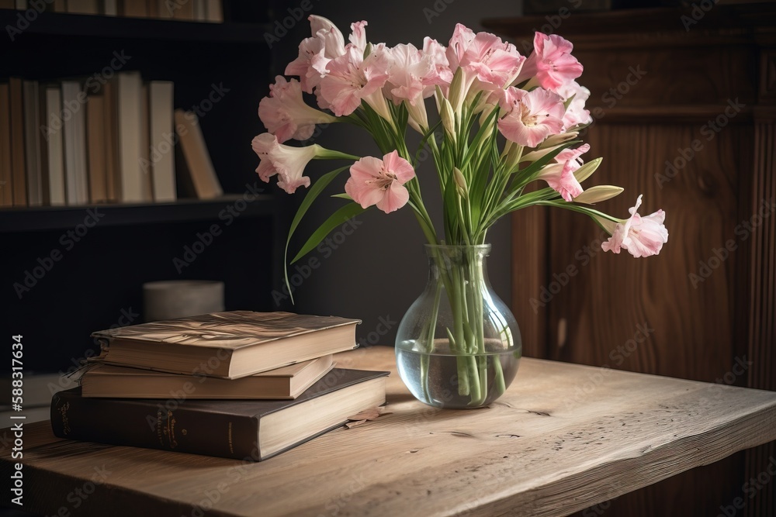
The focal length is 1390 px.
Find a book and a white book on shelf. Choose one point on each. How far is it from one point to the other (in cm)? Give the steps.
Book: pixel (219, 417), depth ≈ 138.0 cm
White book on shelf: pixel (129, 136), depth ≈ 225.7 cm
Offset across the image ≈ 43.8 cm
Depth offset = 225.7 - 138.0 = 87.7 cm
Straight-line distance = sqrt(offset across the image^2 + depth offset^2) = sqrt(43.8^2 + 87.7^2) = 98.0 cm
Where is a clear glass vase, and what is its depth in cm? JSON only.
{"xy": [458, 334], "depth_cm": 152.6}
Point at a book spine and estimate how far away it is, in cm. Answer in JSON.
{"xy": [154, 425], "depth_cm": 141.7}
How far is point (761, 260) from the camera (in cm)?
185.3
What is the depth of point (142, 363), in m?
1.437
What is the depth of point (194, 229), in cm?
263.7
